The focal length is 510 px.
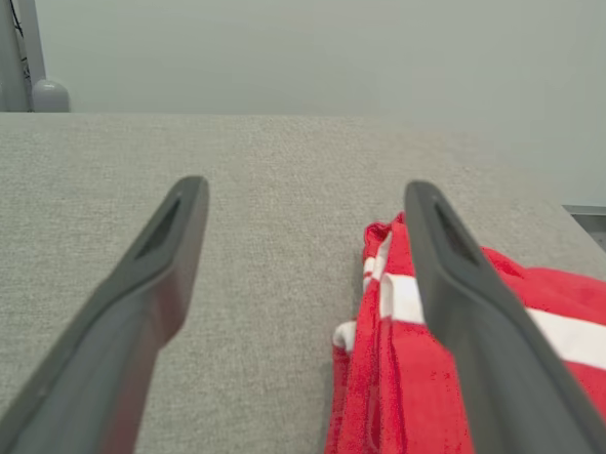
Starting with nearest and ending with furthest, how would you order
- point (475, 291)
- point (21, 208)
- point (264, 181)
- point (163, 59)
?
point (475, 291)
point (21, 208)
point (264, 181)
point (163, 59)

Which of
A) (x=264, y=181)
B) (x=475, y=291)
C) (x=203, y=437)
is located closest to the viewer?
(x=475, y=291)

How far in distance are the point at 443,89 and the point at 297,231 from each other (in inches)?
17.67

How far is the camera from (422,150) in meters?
0.38

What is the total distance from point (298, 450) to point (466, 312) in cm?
13.5

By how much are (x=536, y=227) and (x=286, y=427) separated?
0.707 feet

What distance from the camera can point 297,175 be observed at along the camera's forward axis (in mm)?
326

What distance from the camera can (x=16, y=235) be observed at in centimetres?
25.1

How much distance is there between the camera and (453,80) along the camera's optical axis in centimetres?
63.9

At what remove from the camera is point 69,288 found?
23.1 centimetres

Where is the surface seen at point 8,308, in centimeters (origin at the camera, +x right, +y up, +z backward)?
(-12.4, -3.4, -21.8)

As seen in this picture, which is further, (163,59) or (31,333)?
(163,59)

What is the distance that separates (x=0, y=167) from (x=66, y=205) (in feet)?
0.19

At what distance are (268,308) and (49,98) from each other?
1.553 ft

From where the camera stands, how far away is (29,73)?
0.56 metres

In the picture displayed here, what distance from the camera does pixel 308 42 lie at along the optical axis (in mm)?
579

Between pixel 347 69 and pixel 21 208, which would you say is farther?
pixel 347 69

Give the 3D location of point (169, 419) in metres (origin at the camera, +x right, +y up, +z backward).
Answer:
(-0.049, -0.070, -0.194)

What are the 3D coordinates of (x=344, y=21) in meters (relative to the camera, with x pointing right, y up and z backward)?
(0.048, 0.242, -0.566)

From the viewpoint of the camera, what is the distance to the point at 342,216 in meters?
0.30

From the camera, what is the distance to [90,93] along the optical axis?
23.20 inches

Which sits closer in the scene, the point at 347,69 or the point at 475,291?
the point at 475,291

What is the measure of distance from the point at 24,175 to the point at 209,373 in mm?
170
